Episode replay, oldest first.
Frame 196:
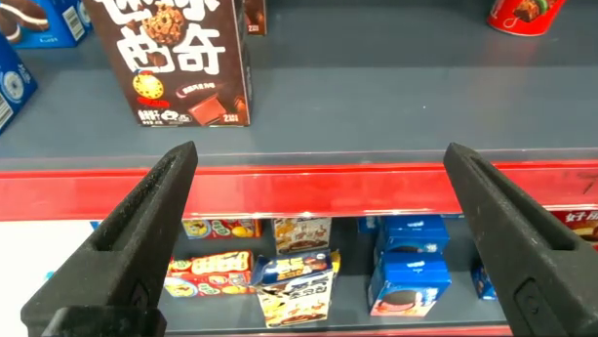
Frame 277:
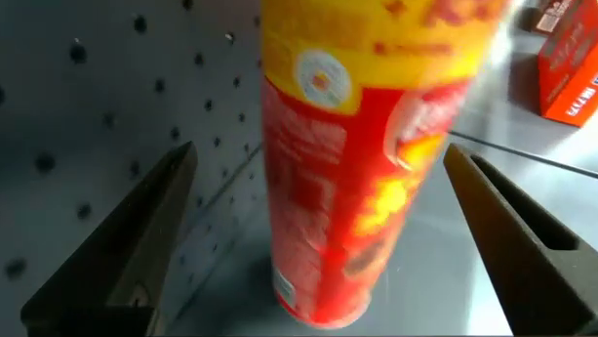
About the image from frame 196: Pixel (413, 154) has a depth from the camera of 23.5 cm.
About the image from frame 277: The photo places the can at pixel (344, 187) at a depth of 10.5 cm.
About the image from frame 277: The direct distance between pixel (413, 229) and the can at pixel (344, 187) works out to 16.2 cm.
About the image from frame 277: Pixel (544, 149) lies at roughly 31.6 cm from the camera.
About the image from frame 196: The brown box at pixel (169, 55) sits 21.8 cm from the camera.
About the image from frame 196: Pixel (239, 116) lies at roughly 25.4 cm from the camera.
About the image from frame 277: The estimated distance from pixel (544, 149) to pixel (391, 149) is 30.9 cm.
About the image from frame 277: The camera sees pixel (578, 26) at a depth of 35.8 cm.
